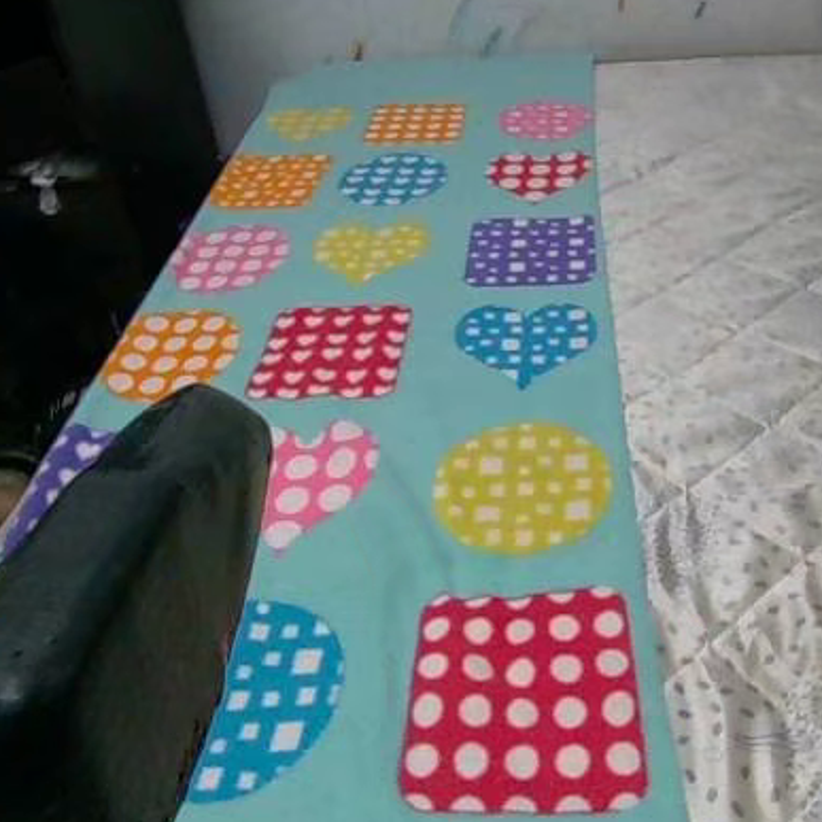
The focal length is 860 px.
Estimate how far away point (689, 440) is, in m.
0.67
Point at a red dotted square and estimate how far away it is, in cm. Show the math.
Position in the image: (521, 708)
Edges: (411, 700), (638, 700)
Span in the image = 638 − 411 = 227 px
True span ≈ 13.5 cm
Depth = focal length × true span / span in the image = 860 × 13.5 / 227 = 51.1 cm
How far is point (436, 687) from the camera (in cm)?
52.2
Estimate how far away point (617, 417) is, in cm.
69.8
